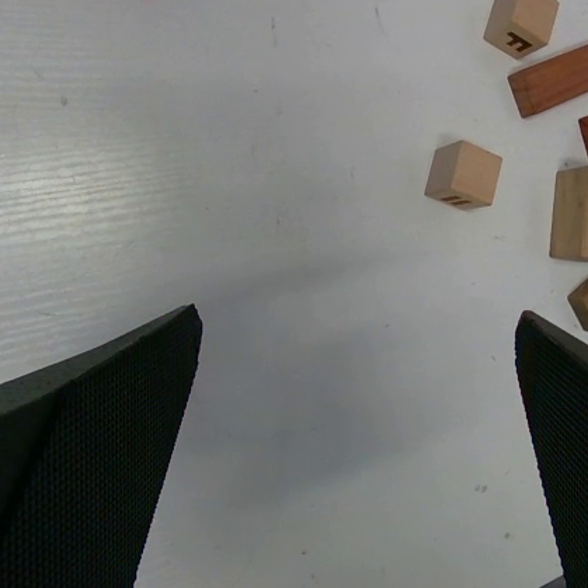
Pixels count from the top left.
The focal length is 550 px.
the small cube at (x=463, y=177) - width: 0.040 m.
